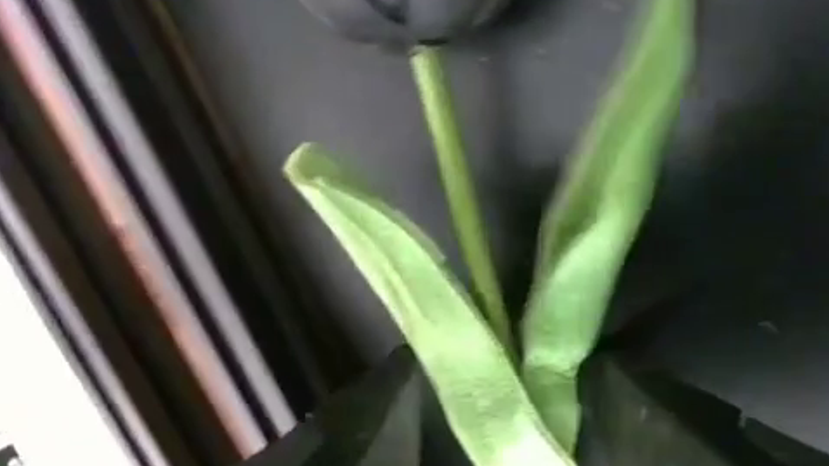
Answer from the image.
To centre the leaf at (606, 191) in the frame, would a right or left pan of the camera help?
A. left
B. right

B

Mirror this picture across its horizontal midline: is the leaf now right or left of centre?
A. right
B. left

A

